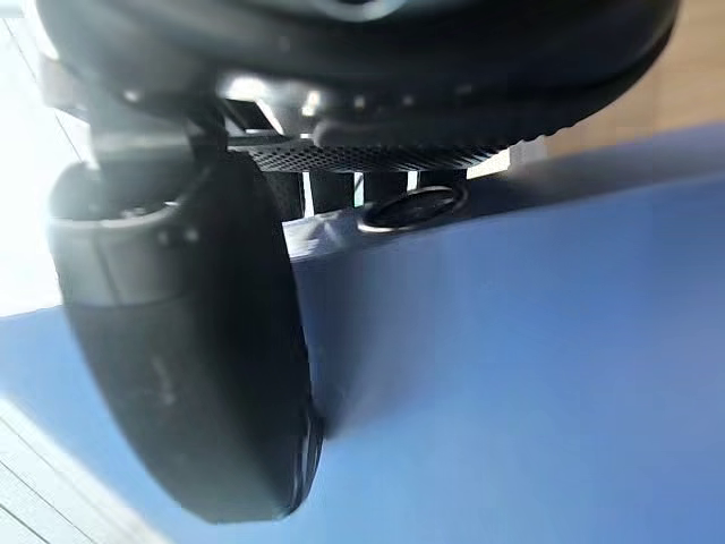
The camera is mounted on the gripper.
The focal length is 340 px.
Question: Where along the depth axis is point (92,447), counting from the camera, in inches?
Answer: 5 inches

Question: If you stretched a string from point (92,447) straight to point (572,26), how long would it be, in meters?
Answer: 0.18 meters

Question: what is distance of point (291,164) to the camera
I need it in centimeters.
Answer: 9 centimeters

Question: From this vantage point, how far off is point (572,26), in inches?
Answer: 2 inches

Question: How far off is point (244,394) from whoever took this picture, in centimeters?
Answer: 6 centimeters

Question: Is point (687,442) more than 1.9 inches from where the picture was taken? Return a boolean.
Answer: True

